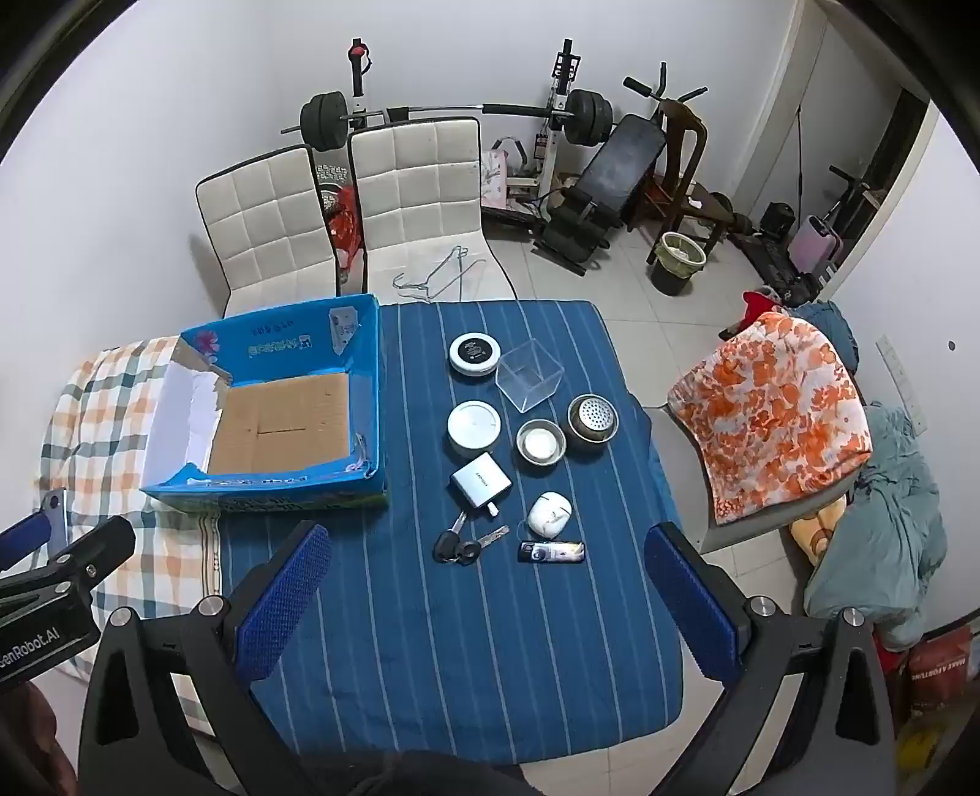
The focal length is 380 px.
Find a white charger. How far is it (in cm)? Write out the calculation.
Location: (481, 481)
Edges: (465, 498), (501, 469)
Apparent size = sqrt((501 - 465)**2 + (498 - 469)**2) = 46 px
Real size ~ 5.6 cm
Depth = focal length * real size / apparent size = 380 * 5.6 / 46 = 46.3 cm
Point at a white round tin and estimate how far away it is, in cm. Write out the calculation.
Location: (473, 424)
Edges: (449, 439), (498, 415)
Apparent size = sqrt((498 - 449)**2 + (439 - 415)**2) = 55 px
Real size ~ 6.9 cm
Depth = focal length * real size / apparent size = 380 * 6.9 / 55 = 47.7 cm
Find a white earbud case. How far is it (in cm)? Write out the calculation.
Location: (550, 515)
Edges: (537, 535), (561, 495)
Apparent size = sqrt((561 - 537)**2 + (535 - 495)**2) = 47 px
Real size ~ 5.6 cm
Depth = focal length * real size / apparent size = 380 * 5.6 / 47 = 45.3 cm
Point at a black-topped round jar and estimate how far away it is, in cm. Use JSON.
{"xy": [473, 354], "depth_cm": 53.1}
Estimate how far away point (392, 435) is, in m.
0.491
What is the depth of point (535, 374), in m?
0.549
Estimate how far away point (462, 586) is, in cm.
40.7
